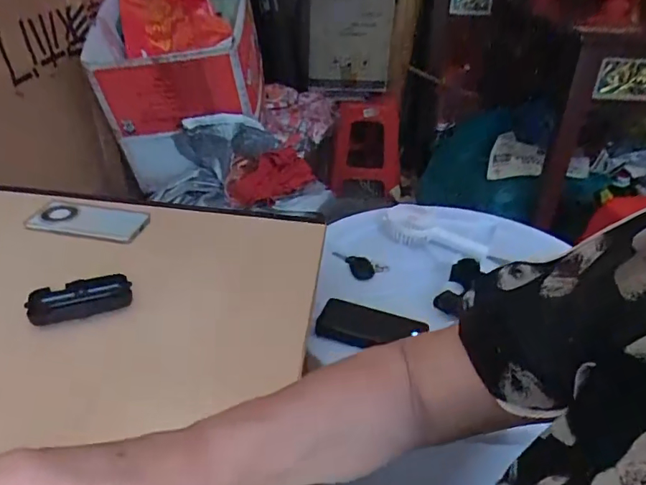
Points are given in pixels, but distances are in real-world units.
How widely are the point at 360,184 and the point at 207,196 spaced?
1.330 m

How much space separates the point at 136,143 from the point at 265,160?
35.2 cm

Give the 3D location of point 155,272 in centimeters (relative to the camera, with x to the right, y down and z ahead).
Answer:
(-25.6, 4.7, 75.5)

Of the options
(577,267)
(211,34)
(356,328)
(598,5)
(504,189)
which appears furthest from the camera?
(598,5)

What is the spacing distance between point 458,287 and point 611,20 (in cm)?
208.4

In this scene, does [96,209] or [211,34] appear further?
[211,34]

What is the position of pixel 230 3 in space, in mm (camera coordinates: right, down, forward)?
(-251, -645, 1333)

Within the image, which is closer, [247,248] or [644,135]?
[247,248]

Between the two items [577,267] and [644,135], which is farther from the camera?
[644,135]

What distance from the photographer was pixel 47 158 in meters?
1.386

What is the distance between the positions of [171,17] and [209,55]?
49.4 centimetres

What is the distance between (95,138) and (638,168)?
2.036 meters

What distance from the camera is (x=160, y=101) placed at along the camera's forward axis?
1271 millimetres

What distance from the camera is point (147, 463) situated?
195 mm

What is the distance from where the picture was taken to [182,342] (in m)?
0.796

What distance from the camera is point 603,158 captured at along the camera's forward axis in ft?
6.491

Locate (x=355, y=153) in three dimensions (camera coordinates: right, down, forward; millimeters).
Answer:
(160, -438, 2416)

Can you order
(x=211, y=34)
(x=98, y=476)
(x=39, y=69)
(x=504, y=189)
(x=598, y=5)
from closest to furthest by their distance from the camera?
(x=98, y=476), (x=39, y=69), (x=211, y=34), (x=504, y=189), (x=598, y=5)

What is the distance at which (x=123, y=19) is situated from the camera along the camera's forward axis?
1498mm

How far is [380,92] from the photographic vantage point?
259.2 cm

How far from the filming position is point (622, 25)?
2.242 metres

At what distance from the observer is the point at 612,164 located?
1995 mm
